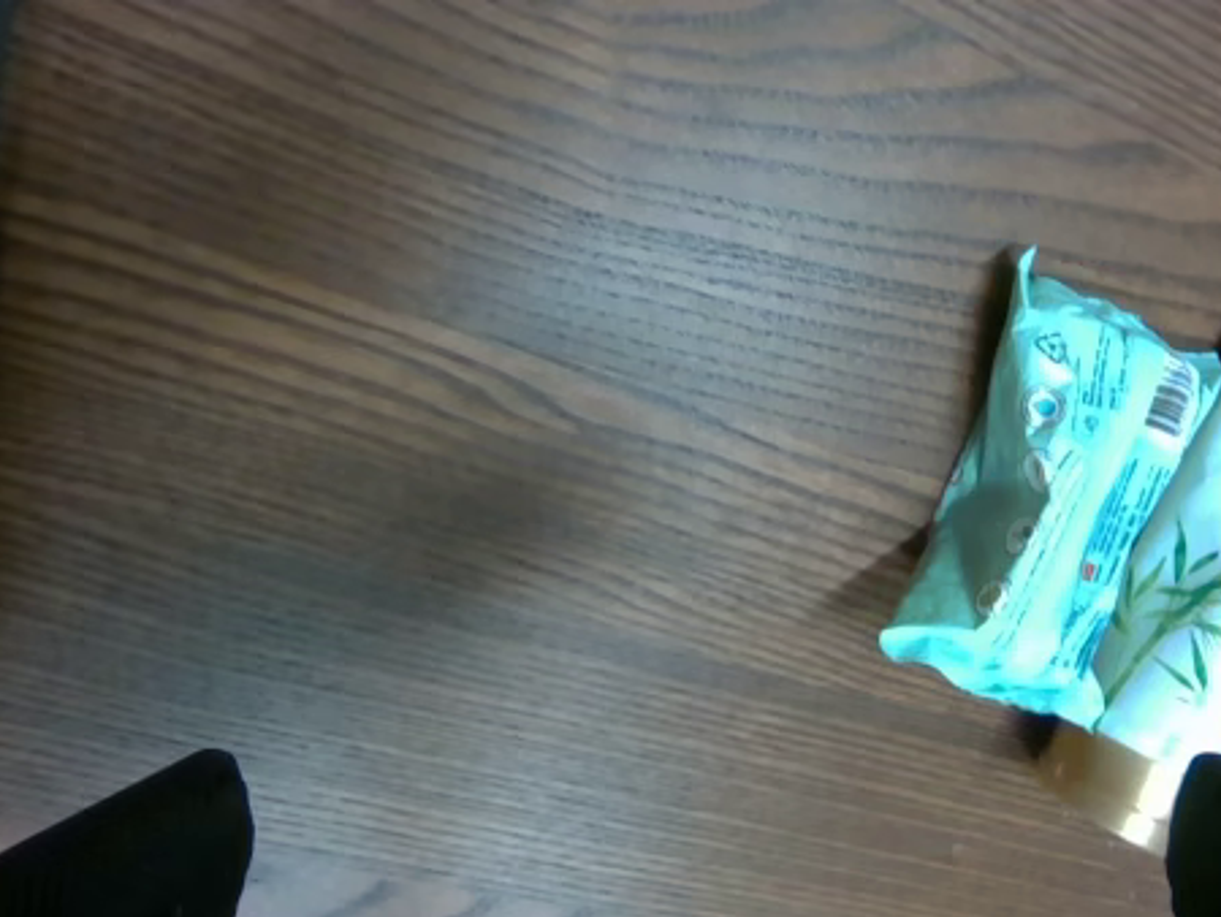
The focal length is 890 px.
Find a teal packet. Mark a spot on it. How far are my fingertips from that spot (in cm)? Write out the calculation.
Where the fingertips would meet: pixel (687, 803), depth ≈ 9.5 cm
Teal packet: pixel (1100, 397), depth ≈ 24.6 cm
Ahead = object depth - fingertip depth = 24.6 - 9.5 = 15.1 cm
Right of the fingertips ≈ 11.4 cm
Down from the fingertips ≈ -6.0 cm
Distance = √(ahead² + right² + down²) = √(15.1² + 11.4² + (-6.0)²) = 19.8 cm
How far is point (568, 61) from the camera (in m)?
0.222
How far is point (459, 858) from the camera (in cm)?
26.4
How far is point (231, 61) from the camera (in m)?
0.205
